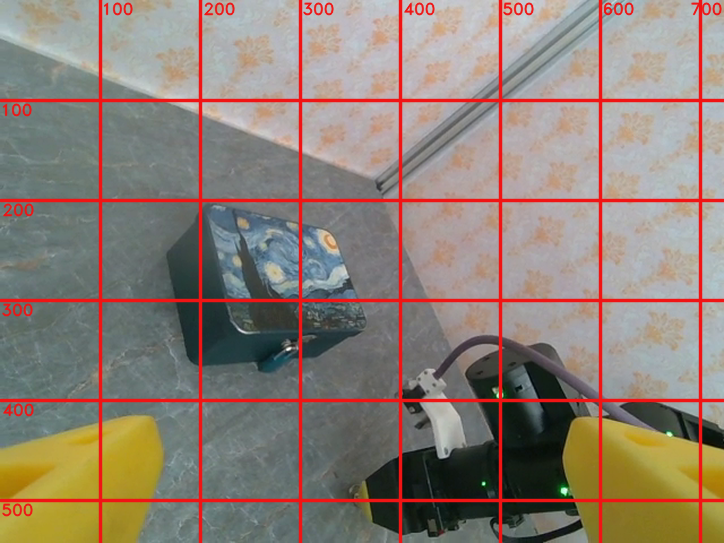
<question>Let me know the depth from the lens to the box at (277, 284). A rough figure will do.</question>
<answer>I'd say 16 in.</answer>
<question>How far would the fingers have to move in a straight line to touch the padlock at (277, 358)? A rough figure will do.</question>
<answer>The fingertips are 14 in from the padlock at (277, 358).</answer>
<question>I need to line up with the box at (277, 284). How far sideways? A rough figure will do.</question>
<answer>Just about 3 in to the left.</answer>
